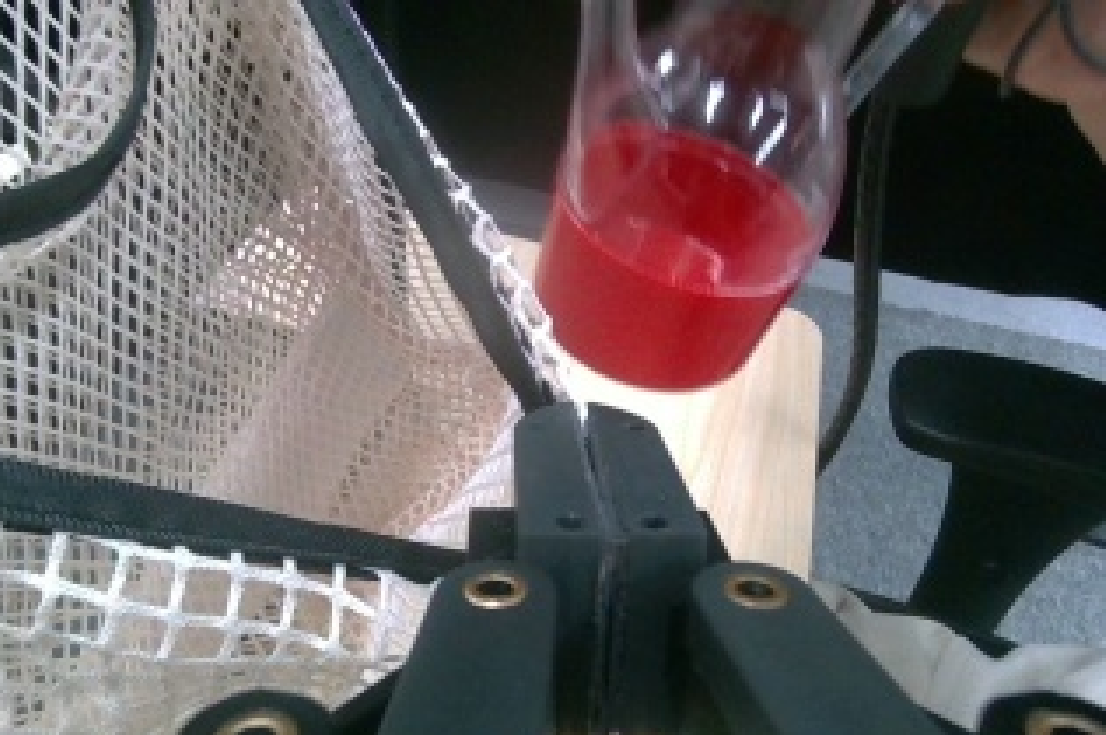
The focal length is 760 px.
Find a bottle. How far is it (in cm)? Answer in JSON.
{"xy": [701, 162], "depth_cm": 15.7}
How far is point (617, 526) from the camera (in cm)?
8.4
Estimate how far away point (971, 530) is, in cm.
50.6
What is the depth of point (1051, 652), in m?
0.411
